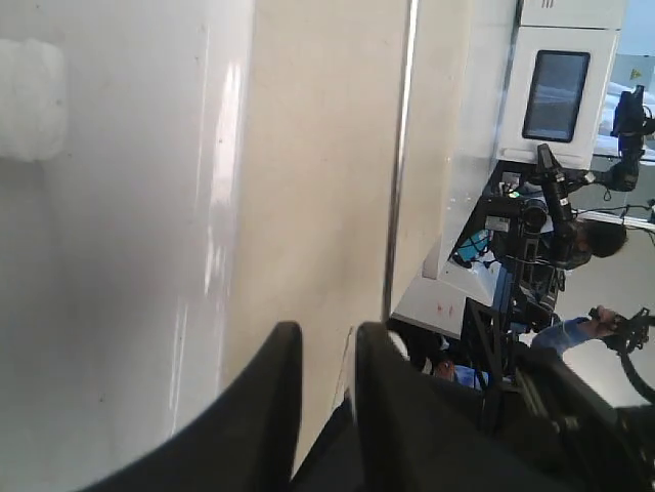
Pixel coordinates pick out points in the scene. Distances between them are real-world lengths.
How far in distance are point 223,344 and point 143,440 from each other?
49 millimetres

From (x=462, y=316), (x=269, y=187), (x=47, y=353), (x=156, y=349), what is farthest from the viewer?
(x=462, y=316)

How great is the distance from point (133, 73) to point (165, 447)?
12.1 centimetres

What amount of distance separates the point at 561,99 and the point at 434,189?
95.3 centimetres

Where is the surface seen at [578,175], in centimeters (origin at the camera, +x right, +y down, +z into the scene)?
(69.7, -13.0, 140.2)

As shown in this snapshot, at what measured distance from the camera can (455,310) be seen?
1693mm

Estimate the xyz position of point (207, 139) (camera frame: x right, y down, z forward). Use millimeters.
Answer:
(-45, -32, 192)

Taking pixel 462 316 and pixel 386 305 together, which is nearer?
pixel 386 305

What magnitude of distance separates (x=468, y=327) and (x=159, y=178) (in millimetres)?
1683

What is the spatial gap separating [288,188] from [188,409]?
0.405ft

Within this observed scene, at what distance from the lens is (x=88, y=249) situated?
0.15 meters

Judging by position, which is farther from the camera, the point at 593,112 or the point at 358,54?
the point at 593,112

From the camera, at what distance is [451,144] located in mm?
760

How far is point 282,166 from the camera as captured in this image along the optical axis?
0.27 m

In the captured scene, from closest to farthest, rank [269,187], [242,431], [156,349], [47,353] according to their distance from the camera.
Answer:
[242,431] < [47,353] < [156,349] < [269,187]

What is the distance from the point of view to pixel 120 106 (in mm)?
153

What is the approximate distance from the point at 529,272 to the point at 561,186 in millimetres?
269

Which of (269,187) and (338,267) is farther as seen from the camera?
(338,267)

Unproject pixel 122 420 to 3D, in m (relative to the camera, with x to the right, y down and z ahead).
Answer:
(-0.070, 0.068, 0.174)

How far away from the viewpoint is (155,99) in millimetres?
165

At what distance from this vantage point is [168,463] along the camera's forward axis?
64 millimetres

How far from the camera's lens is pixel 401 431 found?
7.3cm

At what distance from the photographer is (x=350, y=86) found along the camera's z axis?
0.34 metres
